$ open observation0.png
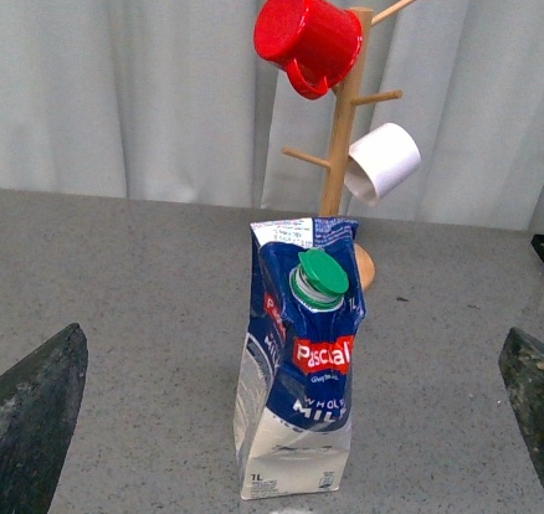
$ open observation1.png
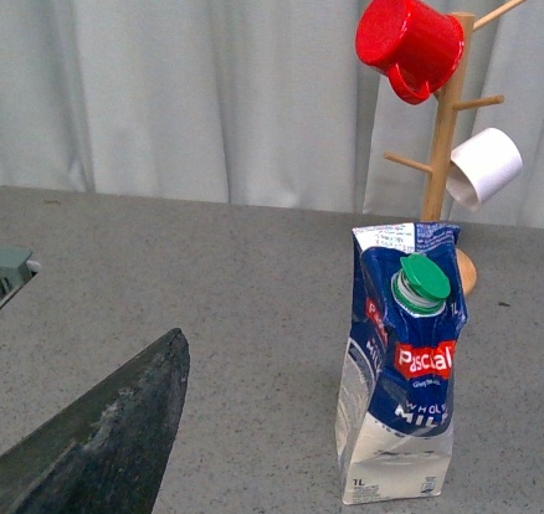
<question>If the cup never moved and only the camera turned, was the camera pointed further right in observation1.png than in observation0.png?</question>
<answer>no</answer>
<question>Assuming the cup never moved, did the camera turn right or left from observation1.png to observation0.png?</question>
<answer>right</answer>
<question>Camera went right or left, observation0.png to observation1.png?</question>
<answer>left</answer>
